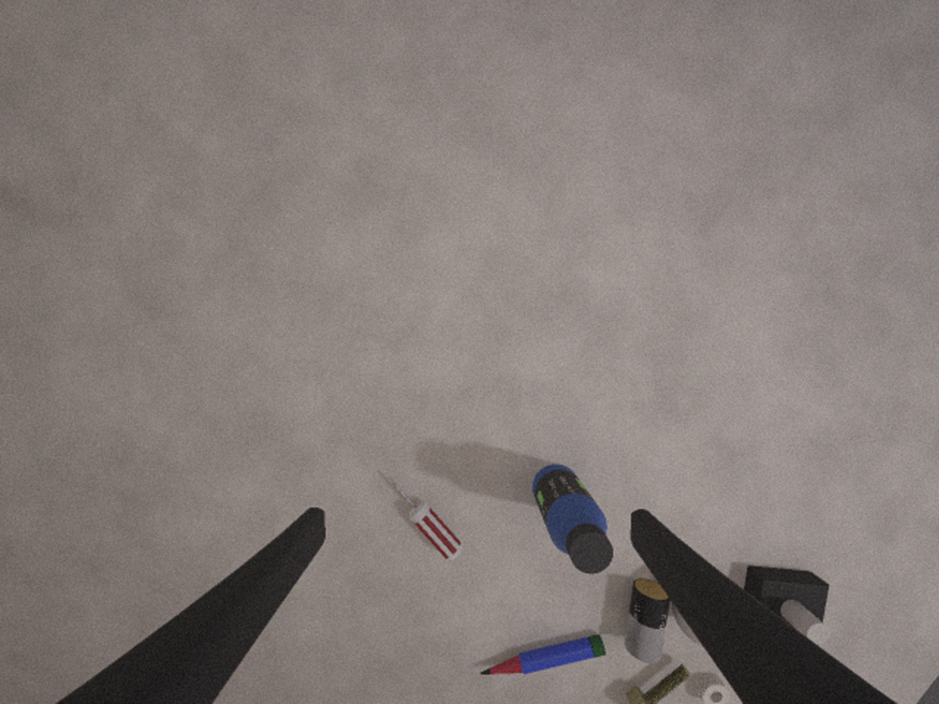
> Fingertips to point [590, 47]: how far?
42.6 centimeters.
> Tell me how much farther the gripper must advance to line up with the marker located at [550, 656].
27.6 centimeters.
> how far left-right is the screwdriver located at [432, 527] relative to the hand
Left 4.1 centimeters.
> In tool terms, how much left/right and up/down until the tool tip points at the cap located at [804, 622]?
Right 28.7 centimeters, down 21.3 centimeters.
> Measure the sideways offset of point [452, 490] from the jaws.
Left 2.3 centimeters.
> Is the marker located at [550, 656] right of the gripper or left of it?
Right.
